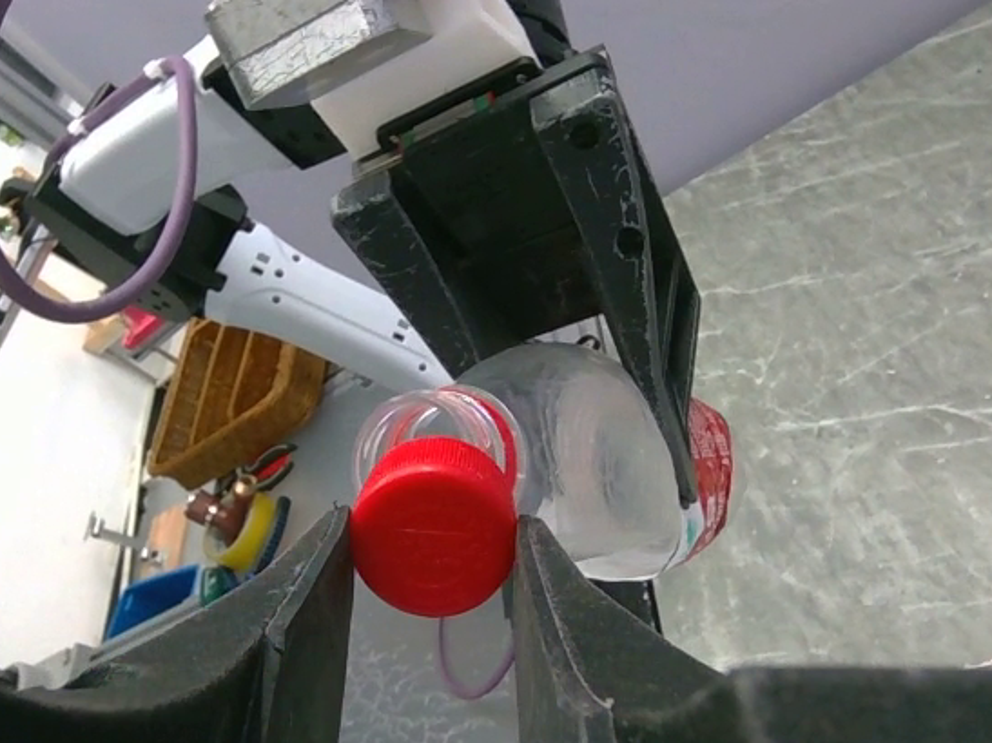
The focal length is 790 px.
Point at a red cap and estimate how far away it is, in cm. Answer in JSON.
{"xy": [432, 517], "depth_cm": 14.0}
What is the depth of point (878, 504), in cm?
49.9
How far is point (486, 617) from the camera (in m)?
0.653
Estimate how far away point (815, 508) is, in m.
0.524
